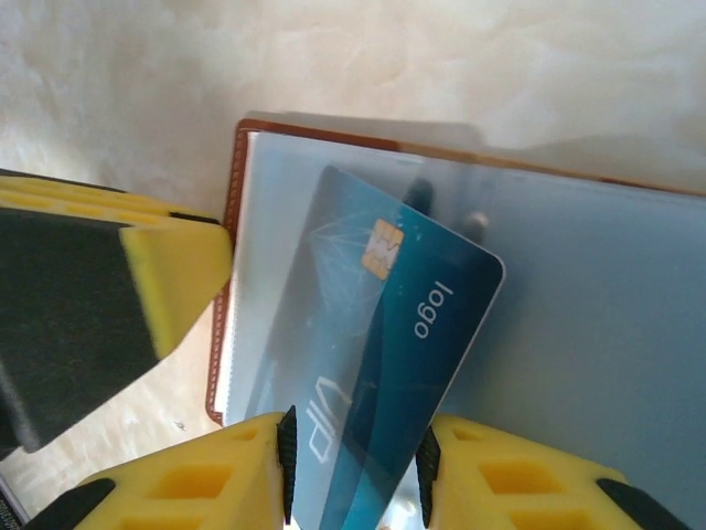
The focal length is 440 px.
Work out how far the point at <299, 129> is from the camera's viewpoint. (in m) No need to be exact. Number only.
0.12
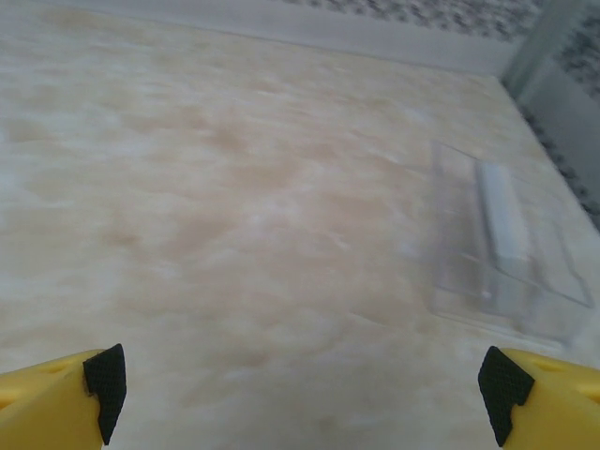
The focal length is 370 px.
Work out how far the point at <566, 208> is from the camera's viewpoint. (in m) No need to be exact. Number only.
0.34
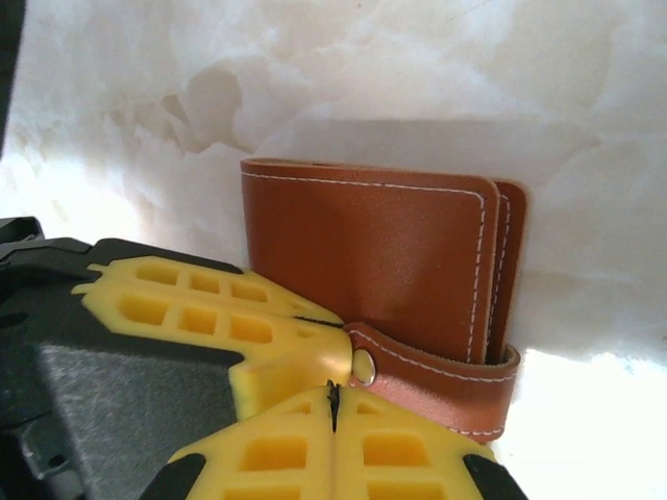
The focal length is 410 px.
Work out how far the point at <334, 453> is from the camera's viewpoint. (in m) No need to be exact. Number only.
0.06
